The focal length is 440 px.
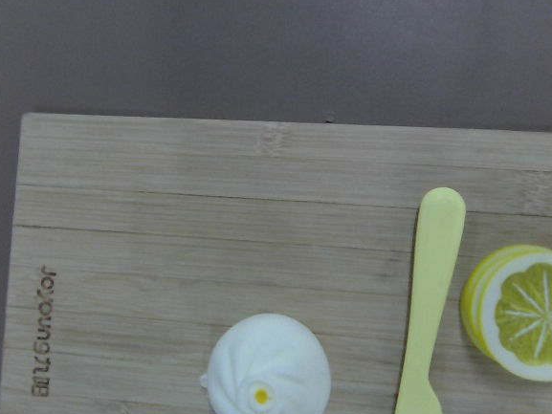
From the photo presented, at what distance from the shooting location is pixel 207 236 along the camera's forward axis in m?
0.233

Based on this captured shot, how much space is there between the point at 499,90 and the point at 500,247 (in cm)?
8.5

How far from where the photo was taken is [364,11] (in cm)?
24.3

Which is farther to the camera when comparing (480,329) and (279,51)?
(279,51)

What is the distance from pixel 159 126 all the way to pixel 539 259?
0.199 m

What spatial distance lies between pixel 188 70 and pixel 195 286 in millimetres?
122

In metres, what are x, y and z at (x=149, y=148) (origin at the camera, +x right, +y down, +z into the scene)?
(-0.068, -0.031, 0.238)

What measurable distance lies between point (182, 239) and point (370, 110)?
0.407 ft

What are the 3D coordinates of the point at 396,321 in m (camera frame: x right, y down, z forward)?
(0.061, 0.058, 0.222)

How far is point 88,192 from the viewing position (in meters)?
0.241

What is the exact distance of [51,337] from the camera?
24.0 cm

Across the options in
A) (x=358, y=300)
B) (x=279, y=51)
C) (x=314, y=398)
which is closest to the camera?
(x=314, y=398)

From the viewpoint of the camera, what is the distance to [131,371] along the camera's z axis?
235 mm

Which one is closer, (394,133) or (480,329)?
(480,329)

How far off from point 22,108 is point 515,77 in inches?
11.02

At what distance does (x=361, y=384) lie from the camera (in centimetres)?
22.2

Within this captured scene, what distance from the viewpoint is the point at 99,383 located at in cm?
23.7

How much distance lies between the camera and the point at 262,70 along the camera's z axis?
0.248m

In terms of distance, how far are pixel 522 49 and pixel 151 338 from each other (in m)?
0.252

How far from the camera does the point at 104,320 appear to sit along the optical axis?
23.7 cm

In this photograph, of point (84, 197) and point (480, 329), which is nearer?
point (480, 329)

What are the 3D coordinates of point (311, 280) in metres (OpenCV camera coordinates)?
(0.018, 0.038, 0.227)

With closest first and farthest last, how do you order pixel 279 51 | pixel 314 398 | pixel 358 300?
pixel 314 398
pixel 358 300
pixel 279 51
